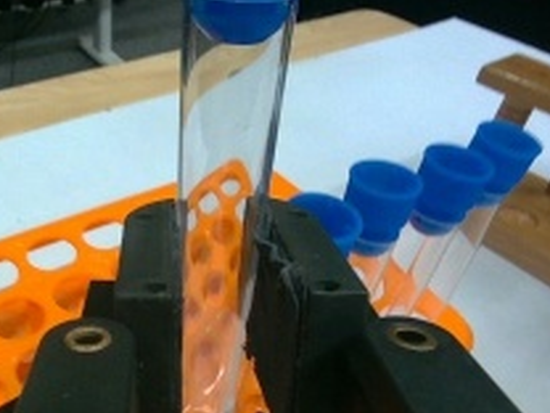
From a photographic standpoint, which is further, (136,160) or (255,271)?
(136,160)

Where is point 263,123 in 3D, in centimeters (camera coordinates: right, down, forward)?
(-0.2, -1.0, 6.9)

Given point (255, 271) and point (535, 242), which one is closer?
point (255, 271)

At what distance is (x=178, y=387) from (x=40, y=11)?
2.27 metres

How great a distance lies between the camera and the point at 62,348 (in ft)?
0.21

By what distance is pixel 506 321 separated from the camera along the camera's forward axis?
287mm

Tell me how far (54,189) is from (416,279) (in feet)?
0.69

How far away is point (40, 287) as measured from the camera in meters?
0.18

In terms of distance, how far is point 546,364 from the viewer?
0.27 m

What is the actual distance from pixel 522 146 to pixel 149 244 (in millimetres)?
114

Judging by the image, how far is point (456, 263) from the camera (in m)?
0.18

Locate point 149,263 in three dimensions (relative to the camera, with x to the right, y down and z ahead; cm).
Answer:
(-1.8, 0.8, 8.0)

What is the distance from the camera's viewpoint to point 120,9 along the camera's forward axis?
217.1cm

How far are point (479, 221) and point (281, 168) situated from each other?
19.2 cm

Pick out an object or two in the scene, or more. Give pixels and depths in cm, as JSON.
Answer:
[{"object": "blue cap", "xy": [244, 1], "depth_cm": 6.0}]

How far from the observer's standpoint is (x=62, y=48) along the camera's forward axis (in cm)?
182.9

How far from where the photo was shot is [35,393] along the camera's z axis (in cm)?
5.7

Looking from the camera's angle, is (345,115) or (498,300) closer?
(498,300)
